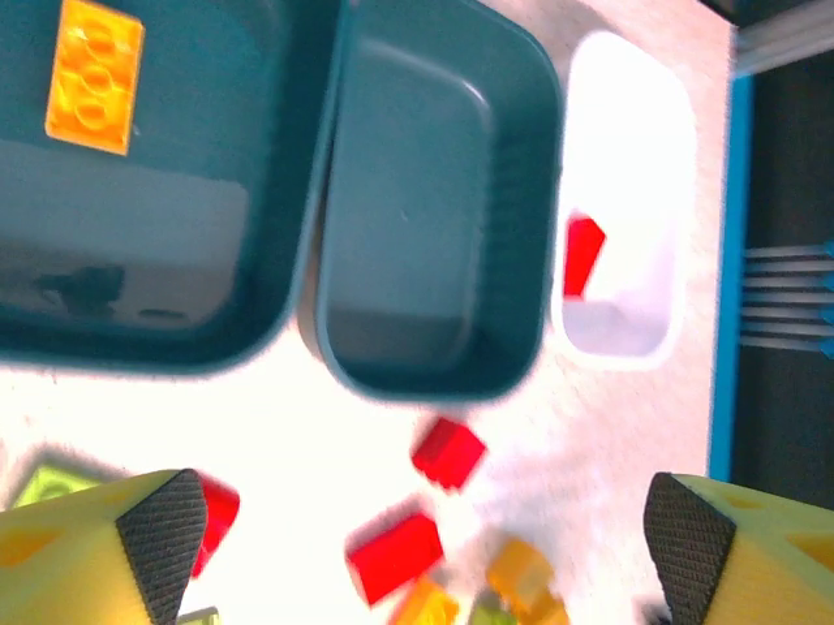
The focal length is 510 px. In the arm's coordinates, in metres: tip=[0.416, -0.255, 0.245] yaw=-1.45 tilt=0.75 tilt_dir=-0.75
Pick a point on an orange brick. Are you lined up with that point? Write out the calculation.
Orange brick: at (99, 39)
Going straight down, the gripper lands at: (213, 381)
Error right in the picture ≈ -0.043 m
Error up in the picture ≈ 0.159 m
Picture right, in the arm's axes = (cos(yaw), sin(yaw)) = (cos(-1.45), sin(-1.45)) = (0.121, -0.993)
Picture up, in the arm's axes = (-sin(yaw), cos(yaw)) = (0.993, 0.121)
Move = error right · picture right + error up · picture up = -0.043 · (0.121, -0.993) + 0.159 · (0.993, 0.121) = (0.153, 0.062) m
Goal = tip + move = (0.416, -0.255) + (0.153, 0.062) = (0.569, -0.193) m
Length of the move = √(0.153² + 0.062²) = 0.165 m
Lined up (within 0.02 m)? 0.165 ≥ 0.02, so no
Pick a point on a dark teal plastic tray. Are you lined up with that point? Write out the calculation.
Dark teal plastic tray: at (430, 292)
Going straight down, the gripper lands at: (213, 381)
Error right in the picture ≈ 0.163 m
Error up in the picture ≈ 0.045 m
Picture right, in the arm's axes = (cos(yaw), sin(yaw)) = (cos(-1.45), sin(-1.45)) = (0.121, -0.993)
Picture up, in the arm's axes = (-sin(yaw), cos(yaw)) = (0.993, 0.121)
Move = error right · picture right + error up · picture up = 0.163 · (0.121, -0.993) + 0.045 · (0.993, 0.121) = (0.064, -0.156) m
Goal = tip + move = (0.416, -0.255) + (0.064, -0.156) = (0.480, -0.411) m
Length of the move = √(0.064² + (-0.156)²) = 0.169 m
Lined up (within 0.02 m)? 0.169 ≥ 0.02, so no
